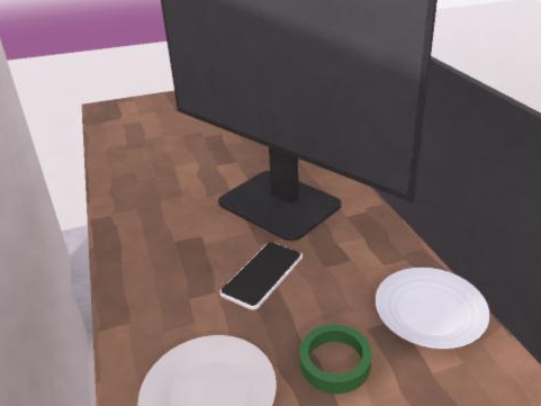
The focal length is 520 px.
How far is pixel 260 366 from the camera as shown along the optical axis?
73.3cm

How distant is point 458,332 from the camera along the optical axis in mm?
766

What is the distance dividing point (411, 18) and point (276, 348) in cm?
50.6

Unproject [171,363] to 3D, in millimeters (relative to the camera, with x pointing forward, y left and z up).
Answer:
(747, 137, -224)

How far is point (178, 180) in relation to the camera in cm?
118.4

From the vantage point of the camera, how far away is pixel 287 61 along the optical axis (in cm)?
88.3

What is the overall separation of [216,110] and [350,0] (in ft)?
1.382

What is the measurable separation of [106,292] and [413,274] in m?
0.513

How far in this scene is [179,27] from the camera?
104.3 cm

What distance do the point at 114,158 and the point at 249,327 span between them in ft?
2.180

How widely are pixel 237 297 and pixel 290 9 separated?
0.474m

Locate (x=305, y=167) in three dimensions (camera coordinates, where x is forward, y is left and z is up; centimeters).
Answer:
(120.8, -8.2, 8.4)

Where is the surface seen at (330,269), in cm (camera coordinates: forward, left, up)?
(90.8, -10.4, -11.5)

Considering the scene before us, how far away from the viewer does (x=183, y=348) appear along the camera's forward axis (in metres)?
0.767

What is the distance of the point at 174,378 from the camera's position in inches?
28.88

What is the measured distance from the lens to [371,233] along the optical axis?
986mm

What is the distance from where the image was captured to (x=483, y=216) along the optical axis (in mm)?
1207
